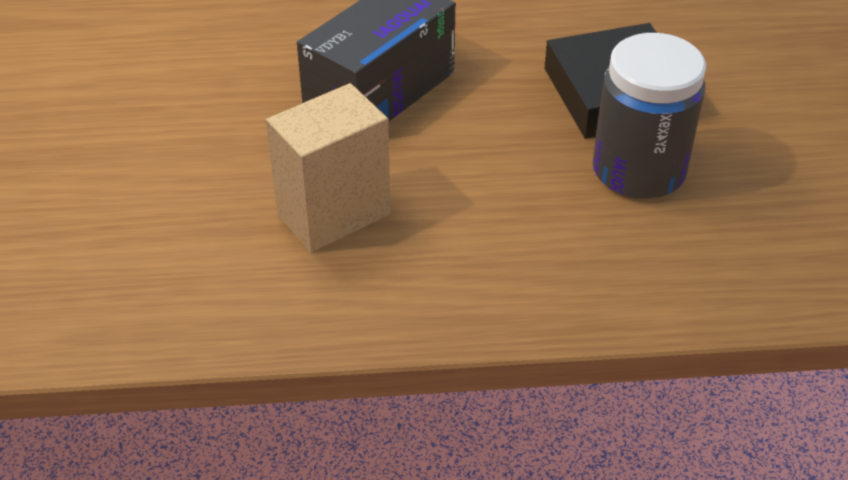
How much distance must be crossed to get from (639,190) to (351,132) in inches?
8.88

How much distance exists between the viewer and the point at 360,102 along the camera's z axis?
0.814 m

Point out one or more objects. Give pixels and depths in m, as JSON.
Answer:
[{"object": "box", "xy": [381, 52], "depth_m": 0.890}]

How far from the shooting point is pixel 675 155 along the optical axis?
0.848 meters

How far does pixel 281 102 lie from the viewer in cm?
96.1

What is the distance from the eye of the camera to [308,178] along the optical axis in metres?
0.792

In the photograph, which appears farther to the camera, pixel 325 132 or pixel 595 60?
pixel 595 60

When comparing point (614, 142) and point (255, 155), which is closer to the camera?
point (614, 142)

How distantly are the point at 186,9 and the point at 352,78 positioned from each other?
0.252 meters

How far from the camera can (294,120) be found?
80.0 centimetres

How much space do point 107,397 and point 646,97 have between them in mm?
417

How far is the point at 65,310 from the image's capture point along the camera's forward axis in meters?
0.803

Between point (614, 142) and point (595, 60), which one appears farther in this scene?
point (595, 60)

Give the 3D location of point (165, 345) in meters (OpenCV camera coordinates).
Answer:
(-0.173, 0.071, 0.782)

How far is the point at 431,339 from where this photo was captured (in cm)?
78.5

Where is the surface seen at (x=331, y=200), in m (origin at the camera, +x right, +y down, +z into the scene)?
(-0.065, -0.028, 0.819)

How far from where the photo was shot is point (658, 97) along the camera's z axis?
2.653 ft

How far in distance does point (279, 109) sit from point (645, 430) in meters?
0.737
